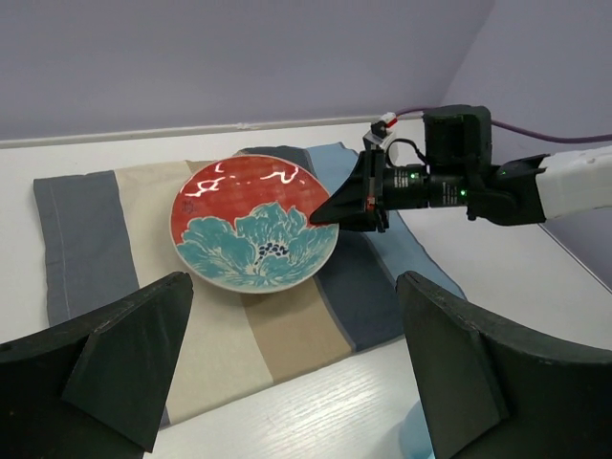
Which object lies further away from the lens, the plate @ (254, 225) or the spot at pixel (554, 309)?
Answer:
My answer is the spot at pixel (554, 309).
Looking at this photo, is the spot at pixel (130, 28) farther from the camera than the spot at pixel (271, 45)? True or false?
Answer:
False
At what distance from the camera does the spot at pixel (338, 364) appear? A rough figure will do.
Answer:
18 inches.
how far is the spot at pixel (32, 413) from the plate @ (254, 225) in real life
A rough figure will do.
Answer:
18 inches
How far do you reckon the spot at pixel (130, 28) is from the spot at pixel (338, 364)? A rough figure will do.
Answer:
Looks like 22 inches.
How far does the camera sit from the spot at pixel (18, 261)? A rough figure will do.
Answer:
Its depth is about 18 inches.
